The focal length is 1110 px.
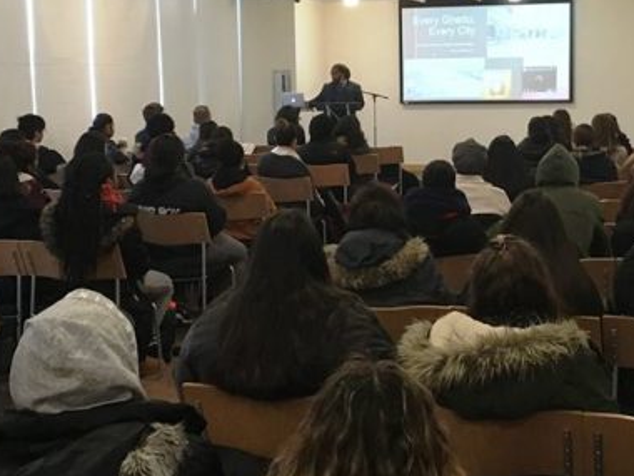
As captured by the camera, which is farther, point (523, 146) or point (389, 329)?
point (523, 146)

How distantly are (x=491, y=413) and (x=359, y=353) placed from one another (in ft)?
1.68

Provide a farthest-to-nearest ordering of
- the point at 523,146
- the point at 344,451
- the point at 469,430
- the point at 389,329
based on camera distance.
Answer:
the point at 523,146 > the point at 389,329 > the point at 469,430 > the point at 344,451

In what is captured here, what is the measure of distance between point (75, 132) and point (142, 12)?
7.13 ft

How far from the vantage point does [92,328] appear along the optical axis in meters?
2.24

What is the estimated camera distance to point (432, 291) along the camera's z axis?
4242 millimetres

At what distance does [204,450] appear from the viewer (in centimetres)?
228

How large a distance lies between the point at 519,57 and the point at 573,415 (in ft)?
49.6

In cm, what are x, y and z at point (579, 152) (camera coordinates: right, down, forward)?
(203, -66, 847)

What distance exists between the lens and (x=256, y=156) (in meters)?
11.0

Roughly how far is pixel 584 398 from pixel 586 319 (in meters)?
1.04

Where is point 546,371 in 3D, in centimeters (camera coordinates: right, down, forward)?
(52, 30, 250)

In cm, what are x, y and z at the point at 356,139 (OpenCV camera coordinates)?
(36, -89, 1006)

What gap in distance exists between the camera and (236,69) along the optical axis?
51.9 ft

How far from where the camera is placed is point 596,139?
349 inches

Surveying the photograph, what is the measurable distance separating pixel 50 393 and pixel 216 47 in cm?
1327

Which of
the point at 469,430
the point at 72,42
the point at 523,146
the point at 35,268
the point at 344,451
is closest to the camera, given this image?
the point at 344,451

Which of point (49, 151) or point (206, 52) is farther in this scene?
point (206, 52)

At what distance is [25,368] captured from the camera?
2.22 m

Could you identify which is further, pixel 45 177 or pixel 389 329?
pixel 45 177

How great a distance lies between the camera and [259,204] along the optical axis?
23.6 feet

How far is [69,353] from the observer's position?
7.25ft

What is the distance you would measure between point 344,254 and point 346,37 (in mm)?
14296
